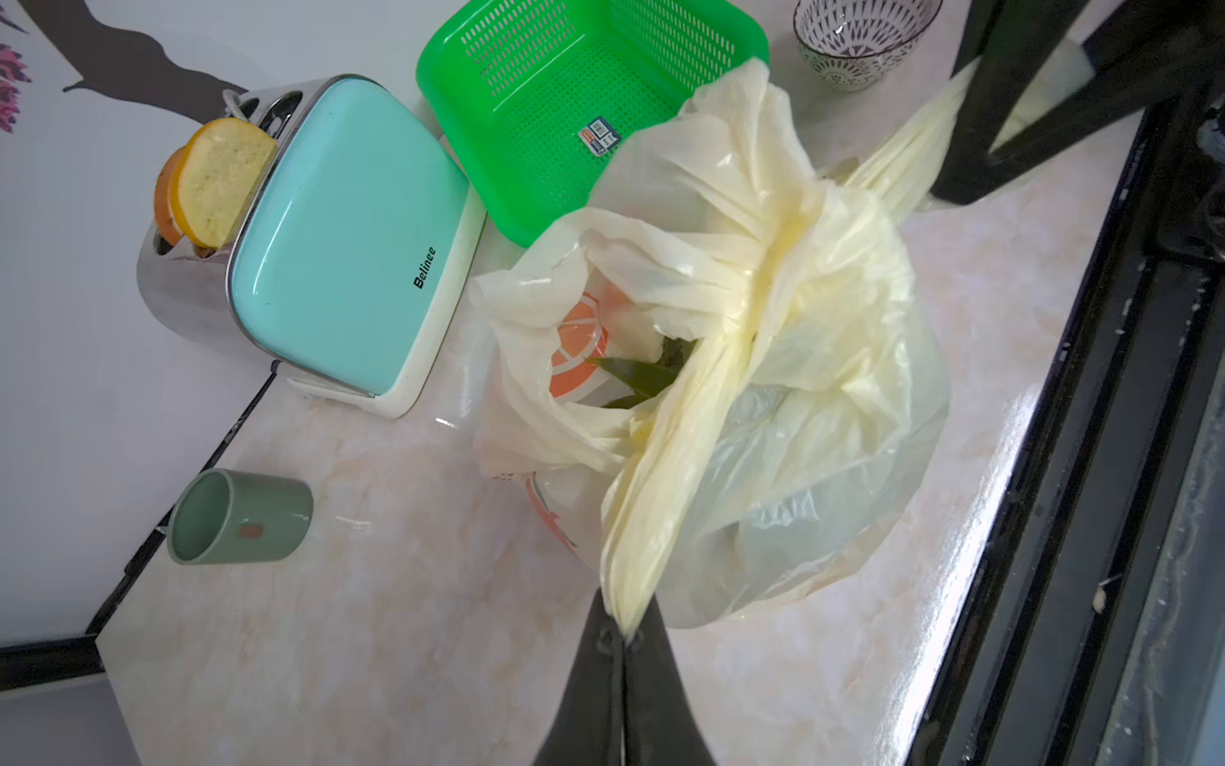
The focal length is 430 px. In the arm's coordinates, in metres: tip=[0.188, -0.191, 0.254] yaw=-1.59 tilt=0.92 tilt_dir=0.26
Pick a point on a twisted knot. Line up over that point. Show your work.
Twisted knot: at (776, 265)
Spot straight below the gripper: (732, 576)
Offset right in the image ≈ 0.044 m
Offset up in the image ≈ 0.070 m
Image right, in the arm's axes = (cos(yaw), sin(yaw)) = (cos(-1.59), sin(-1.59)) = (-0.019, -1.000)
Image up, in the arm's axes = (-sin(yaw), cos(yaw)) = (1.000, -0.019)
Move = offset right × image right + offset up × image up = 0.044 × (-0.019, -1.000) + 0.070 × (1.000, -0.019) = (0.069, -0.045) m
New position = tip + move = (0.188, -0.191) + (0.069, -0.045) = (0.257, -0.236) m
Length of the move = √(0.069² + (-0.045)²) = 0.082 m
Lined up before moving (within 0.02 m)? 0.082 ≥ 0.02, so no
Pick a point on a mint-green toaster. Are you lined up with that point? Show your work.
Mint-green toaster: at (344, 239)
Spot straight below the gripper: (732, 576)
Offset right in the image ≈ -0.278 m
Offset up in the image ≈ 0.244 m
Image right, in the arm's axes = (cos(yaw), sin(yaw)) = (cos(-1.59), sin(-1.59)) = (-0.019, -1.000)
Image up, in the arm's axes = (-sin(yaw), cos(yaw)) = (1.000, -0.019)
Move = offset right × image right + offset up × image up = -0.278 × (-0.019, -1.000) + 0.244 × (1.000, -0.019) = (0.249, 0.273) m
New position = tip + move = (0.188, -0.191) + (0.249, 0.273) = (0.437, 0.082) m
Length of the move = √(0.249² + 0.273²) = 0.369 m
Lined up (within 0.02 m)? 0.369 ≥ 0.02, so no
